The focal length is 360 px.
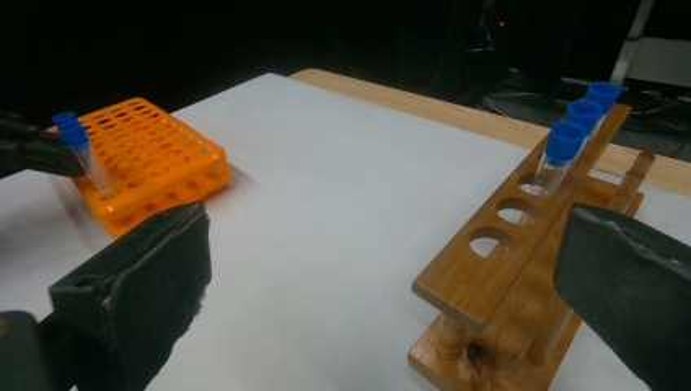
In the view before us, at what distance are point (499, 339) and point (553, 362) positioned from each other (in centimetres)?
2.9

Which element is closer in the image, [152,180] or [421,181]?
[152,180]

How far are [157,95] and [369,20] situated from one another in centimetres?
94.2

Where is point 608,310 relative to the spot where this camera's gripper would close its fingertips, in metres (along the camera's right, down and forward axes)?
(0.045, 0.017, -0.041)

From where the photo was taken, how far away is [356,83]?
63.4cm

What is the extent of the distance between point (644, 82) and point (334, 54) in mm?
1484

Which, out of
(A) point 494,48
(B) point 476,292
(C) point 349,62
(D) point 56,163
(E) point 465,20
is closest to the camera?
(B) point 476,292

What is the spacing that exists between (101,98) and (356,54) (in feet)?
3.516

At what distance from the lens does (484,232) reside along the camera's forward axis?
188 millimetres

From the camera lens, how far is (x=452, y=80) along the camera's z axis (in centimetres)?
158.8

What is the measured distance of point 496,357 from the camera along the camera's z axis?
201mm

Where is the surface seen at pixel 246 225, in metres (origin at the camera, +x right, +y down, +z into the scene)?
(-0.092, 0.029, 0.335)

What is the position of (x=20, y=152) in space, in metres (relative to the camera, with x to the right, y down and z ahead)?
(-0.261, -0.034, 0.283)

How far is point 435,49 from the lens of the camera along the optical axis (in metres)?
1.492

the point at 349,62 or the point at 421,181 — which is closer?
the point at 421,181

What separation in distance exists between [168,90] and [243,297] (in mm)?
1011

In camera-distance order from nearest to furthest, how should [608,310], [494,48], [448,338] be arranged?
1. [608,310]
2. [448,338]
3. [494,48]

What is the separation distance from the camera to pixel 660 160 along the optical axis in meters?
0.382

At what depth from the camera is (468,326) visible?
0.150 m

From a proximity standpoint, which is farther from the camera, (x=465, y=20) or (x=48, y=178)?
(x=465, y=20)

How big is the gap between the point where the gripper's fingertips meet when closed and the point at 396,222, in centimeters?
20.9

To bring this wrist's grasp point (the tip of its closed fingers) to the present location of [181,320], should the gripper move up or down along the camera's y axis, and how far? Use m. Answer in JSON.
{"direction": "down", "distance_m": 0.020}

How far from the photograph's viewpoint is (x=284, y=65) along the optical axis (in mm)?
1463

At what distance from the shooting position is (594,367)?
205 mm

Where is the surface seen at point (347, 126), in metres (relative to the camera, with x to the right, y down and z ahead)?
(0.004, -0.091, 0.470)

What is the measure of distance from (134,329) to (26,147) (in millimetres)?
321

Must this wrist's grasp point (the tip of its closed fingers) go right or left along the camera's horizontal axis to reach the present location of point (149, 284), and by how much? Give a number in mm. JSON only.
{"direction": "left", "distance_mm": 44}
